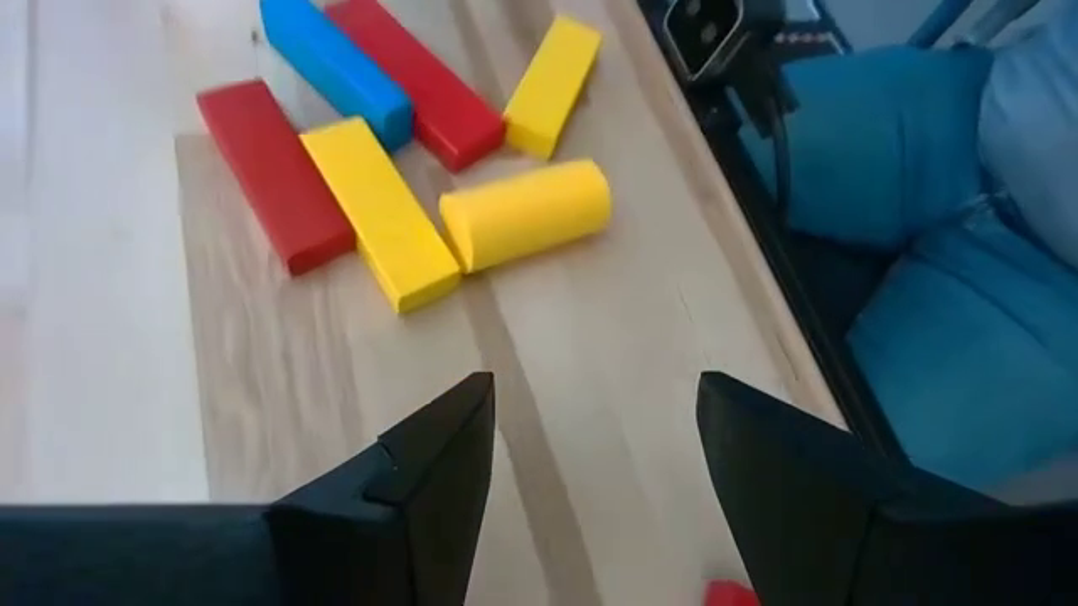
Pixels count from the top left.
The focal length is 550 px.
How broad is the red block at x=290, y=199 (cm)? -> Around 2.4 cm, I'd say.
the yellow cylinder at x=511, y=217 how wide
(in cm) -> Approximately 2.8 cm.
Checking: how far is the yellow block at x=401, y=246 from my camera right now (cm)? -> I'd say 19.0 cm.
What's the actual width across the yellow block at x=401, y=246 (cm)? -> Something like 2.5 cm.
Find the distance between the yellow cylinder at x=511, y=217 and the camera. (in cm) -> 19.3 cm, roughly.
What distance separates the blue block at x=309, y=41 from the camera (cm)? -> The blue block at x=309, y=41 sits about 20.9 cm away.
